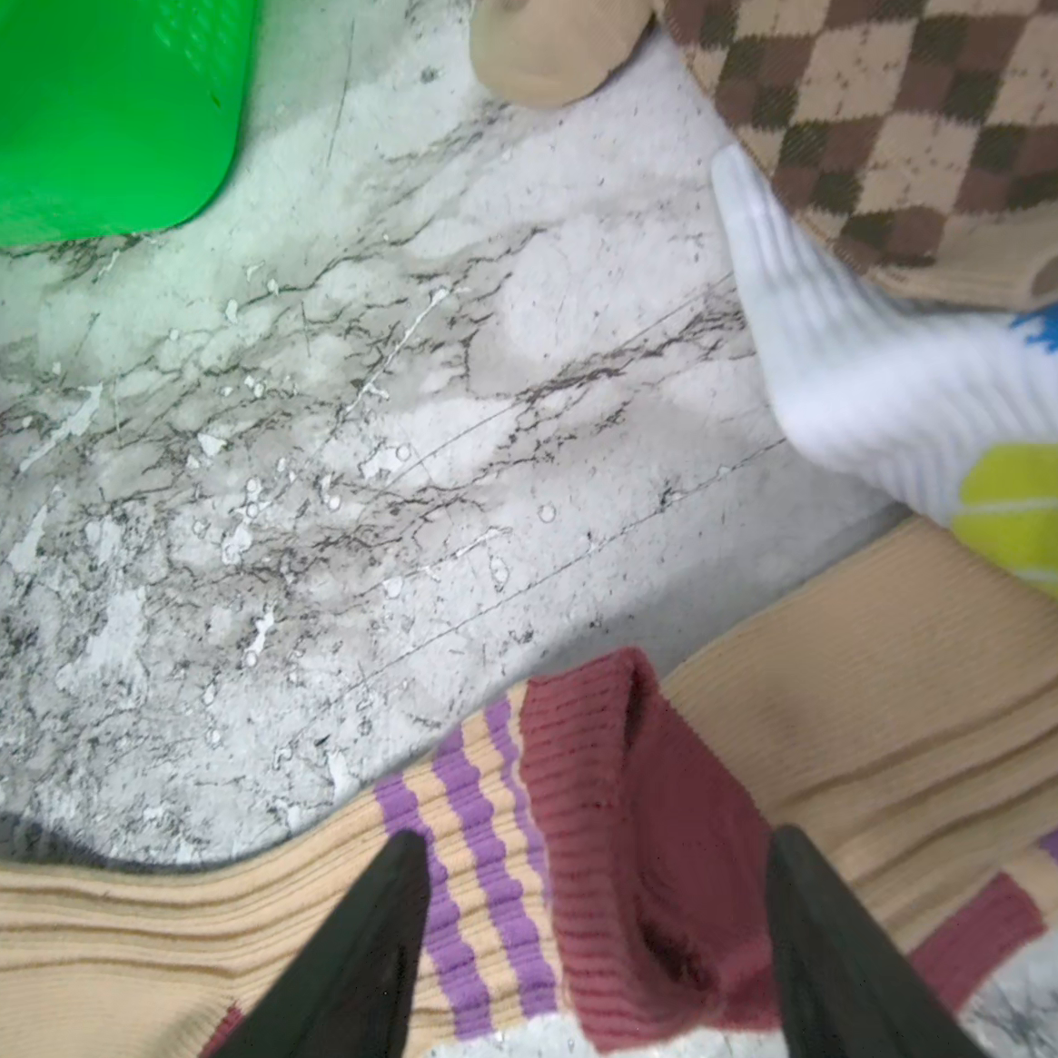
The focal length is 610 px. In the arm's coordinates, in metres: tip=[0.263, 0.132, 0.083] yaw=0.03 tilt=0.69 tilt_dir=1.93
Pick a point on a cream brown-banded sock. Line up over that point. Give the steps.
Cream brown-banded sock: pixel (550, 44)
Where the gripper would land: (671, 771)
Offset right in the image ≈ -0.032 m
Offset up in the image ≈ 0.207 m
Image right, in the arm's axes = (cos(yaw), sin(yaw)) = (cos(0.03), sin(0.03)) = (1.000, 0.030)
Image up, in the arm's axes = (-sin(yaw), cos(yaw)) = (-0.030, 1.000)
Move = offset right · image right + offset up · image up = -0.032 · (1.000, 0.030) + 0.207 · (-0.030, 1.000) = (-0.038, 0.206) m
Target = tip + move = (0.263, 0.132) + (-0.038, 0.206) = (0.225, 0.338) m
Distance to move = √((-0.038)² + 0.206²) = 0.209 m
Lined up to begin with (within 0.02 m)? 0.209 ≥ 0.02, so no
